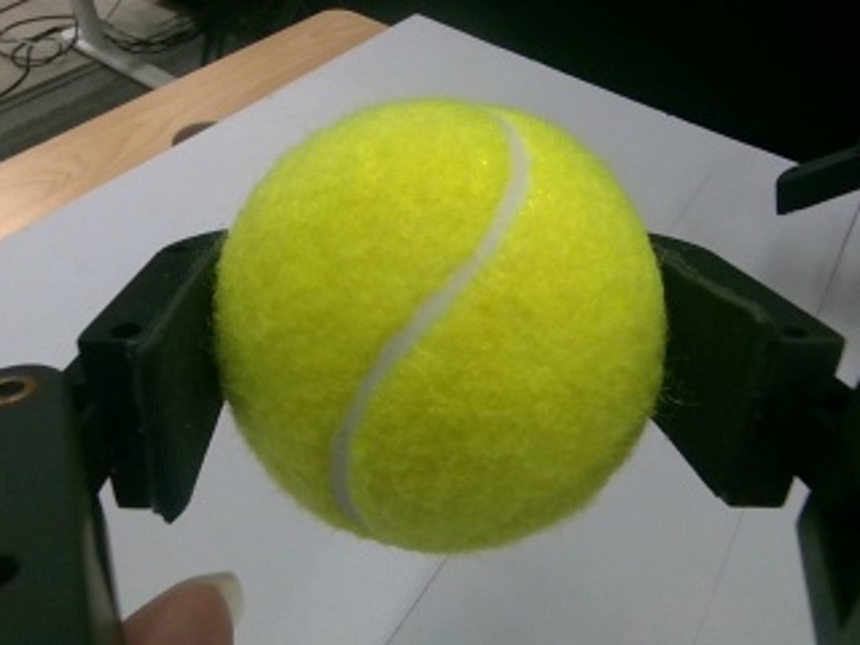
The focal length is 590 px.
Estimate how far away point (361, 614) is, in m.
0.219
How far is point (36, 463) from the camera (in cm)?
6.1
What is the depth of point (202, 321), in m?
0.093
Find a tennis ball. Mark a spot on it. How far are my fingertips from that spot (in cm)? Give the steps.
Where the fingertips would meet: at (415, 297), depth ≈ 10.8 cm
Tennis ball: at (442, 321), depth ≈ 7.3 cm
Ahead = object depth − fingertip depth = 7.3 − 10.8 = -3.5 cm
Right of the fingertips ≈ 0.2 cm
Down from the fingertips ≈ 0.4 cm
Straight-line distance = √(ahead² + right² + down²) = √((-3.5)² + 0.2² + 0.4²) = 3.5 cm
